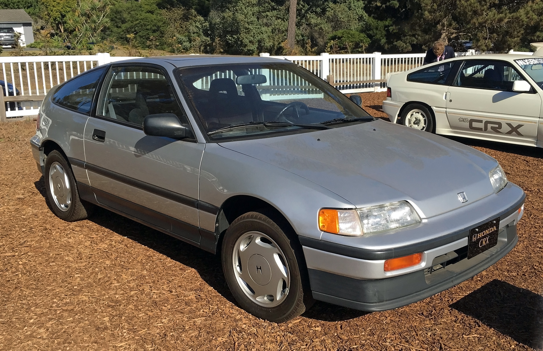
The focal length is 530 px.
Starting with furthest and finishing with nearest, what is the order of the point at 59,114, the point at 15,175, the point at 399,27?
the point at 399,27
the point at 15,175
the point at 59,114

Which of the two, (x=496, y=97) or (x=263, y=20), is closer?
(x=496, y=97)

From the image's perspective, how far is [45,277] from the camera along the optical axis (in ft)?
13.9

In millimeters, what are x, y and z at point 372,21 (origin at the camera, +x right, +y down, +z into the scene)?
(8553, -13028, 44750)

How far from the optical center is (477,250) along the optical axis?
3.22 meters

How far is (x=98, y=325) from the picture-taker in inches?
136

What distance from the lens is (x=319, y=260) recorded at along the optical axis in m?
2.97

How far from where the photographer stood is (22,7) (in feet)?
234

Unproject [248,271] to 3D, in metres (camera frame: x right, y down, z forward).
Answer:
(-0.15, 0.63, 3.46)

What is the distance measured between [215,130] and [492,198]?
6.36 feet

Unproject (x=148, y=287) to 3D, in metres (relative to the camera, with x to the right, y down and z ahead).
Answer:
(-0.93, 0.85, 3.99)

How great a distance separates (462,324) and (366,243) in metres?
1.04

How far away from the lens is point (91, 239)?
502 centimetres

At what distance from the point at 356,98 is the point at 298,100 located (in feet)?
2.71

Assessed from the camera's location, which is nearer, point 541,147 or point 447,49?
point 541,147

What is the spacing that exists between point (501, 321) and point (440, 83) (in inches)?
250

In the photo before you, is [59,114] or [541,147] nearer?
[59,114]

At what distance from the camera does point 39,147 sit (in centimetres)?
554

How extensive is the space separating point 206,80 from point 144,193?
102cm

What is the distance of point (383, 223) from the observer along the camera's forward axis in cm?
296

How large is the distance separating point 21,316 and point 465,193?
3051mm

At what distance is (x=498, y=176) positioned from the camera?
3773 millimetres

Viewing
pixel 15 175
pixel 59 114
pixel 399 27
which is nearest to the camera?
pixel 59 114
